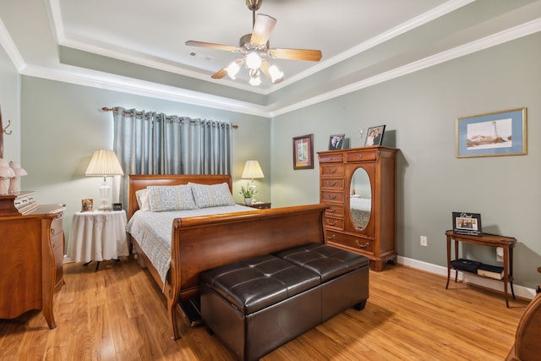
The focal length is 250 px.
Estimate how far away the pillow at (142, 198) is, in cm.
367.0
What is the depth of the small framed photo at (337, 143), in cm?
406.6
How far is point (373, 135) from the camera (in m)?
3.504
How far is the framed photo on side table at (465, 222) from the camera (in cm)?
264.1
